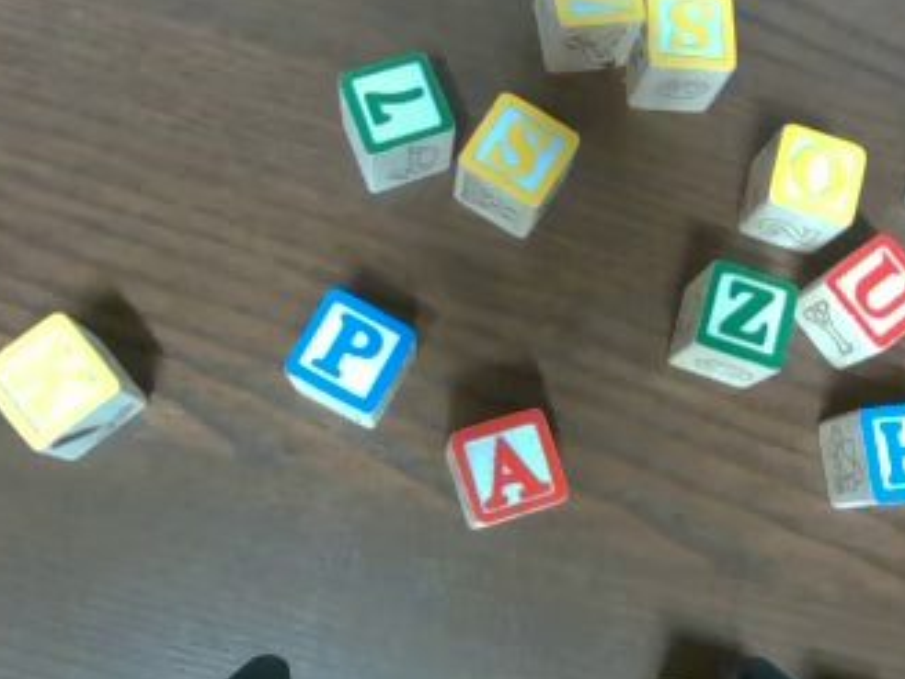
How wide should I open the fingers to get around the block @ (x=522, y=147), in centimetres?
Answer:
Approximately 3.0 cm.
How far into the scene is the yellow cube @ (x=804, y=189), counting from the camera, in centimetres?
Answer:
Approximately 29.5 cm.
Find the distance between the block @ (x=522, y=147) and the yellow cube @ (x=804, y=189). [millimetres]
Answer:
Approximately 94 mm.
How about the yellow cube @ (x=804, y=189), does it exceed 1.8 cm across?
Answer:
Yes.
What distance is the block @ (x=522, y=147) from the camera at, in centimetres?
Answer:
Approximately 28.6 cm.
